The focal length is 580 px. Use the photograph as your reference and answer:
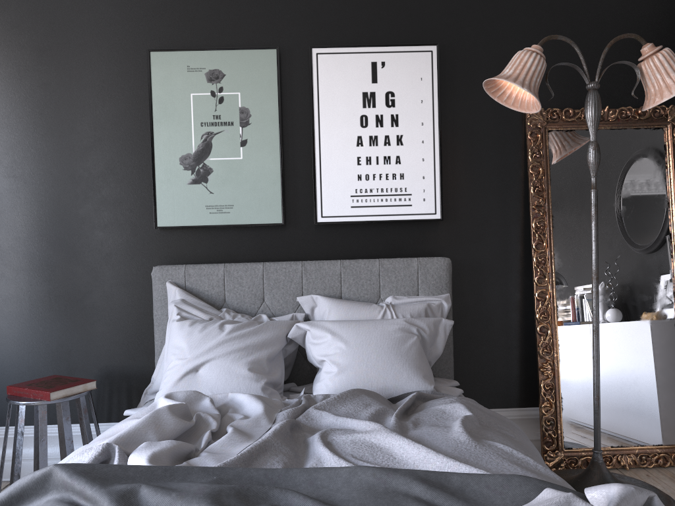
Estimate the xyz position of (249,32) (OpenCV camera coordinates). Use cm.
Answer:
(-54, -142, 356)

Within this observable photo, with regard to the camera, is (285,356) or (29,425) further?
(29,425)

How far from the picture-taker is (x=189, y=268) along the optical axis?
3461 millimetres

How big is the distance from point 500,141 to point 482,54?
0.55 meters

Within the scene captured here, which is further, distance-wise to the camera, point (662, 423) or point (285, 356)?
point (662, 423)

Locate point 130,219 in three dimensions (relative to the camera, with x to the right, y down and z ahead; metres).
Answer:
(-1.27, -0.28, 3.59)

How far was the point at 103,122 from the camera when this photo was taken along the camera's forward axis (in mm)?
3563

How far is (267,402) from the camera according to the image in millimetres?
2476

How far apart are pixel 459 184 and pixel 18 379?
2987mm

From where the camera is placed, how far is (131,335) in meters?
3.61

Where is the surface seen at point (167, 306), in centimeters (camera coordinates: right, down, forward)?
(-100, 24, 345)

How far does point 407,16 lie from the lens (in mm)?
3585

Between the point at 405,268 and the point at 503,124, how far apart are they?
3.61ft

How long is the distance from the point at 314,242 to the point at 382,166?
0.63 m

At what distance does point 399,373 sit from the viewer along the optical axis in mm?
2854

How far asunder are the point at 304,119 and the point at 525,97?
1.31m

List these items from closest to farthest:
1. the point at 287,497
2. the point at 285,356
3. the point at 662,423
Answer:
the point at 287,497, the point at 285,356, the point at 662,423

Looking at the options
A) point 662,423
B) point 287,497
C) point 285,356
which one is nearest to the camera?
point 287,497

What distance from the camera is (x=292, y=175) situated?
3602mm

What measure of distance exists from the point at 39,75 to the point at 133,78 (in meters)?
0.56

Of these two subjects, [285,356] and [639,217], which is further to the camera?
[639,217]

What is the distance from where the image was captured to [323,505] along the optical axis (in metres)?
1.51

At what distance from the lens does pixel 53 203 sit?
11.7 feet
